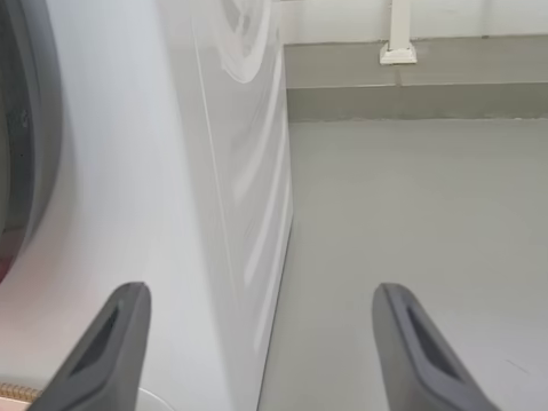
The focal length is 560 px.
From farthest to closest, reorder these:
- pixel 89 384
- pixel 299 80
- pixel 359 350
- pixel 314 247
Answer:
pixel 299 80 → pixel 314 247 → pixel 359 350 → pixel 89 384

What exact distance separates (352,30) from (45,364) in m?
1.126

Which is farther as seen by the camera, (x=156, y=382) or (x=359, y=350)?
(x=359, y=350)

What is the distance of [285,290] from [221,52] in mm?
435

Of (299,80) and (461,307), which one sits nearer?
(461,307)

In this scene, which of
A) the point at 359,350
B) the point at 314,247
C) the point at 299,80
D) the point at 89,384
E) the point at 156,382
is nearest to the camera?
the point at 89,384

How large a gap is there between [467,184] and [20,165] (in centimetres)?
83.7

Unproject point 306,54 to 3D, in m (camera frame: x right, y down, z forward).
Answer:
(0.074, -0.364, 1.407)

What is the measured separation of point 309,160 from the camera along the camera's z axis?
3.710ft

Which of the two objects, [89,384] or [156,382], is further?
[156,382]

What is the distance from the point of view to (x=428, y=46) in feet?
4.561

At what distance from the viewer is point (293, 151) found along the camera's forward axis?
1164mm

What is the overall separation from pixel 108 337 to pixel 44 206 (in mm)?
316

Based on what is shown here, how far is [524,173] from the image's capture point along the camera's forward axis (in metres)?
1.030

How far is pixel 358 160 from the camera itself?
111.5 centimetres

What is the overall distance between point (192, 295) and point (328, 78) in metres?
0.926

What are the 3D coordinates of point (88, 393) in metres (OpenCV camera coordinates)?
(-0.026, 0.027, 0.076)

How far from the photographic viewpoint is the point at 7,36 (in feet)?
0.957

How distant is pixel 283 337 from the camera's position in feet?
2.385

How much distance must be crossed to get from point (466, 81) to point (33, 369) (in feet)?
3.295

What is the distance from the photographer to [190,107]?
14.54 inches

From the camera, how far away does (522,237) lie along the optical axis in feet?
2.867

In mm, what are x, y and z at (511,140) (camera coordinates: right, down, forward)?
(464, -125, 1137)
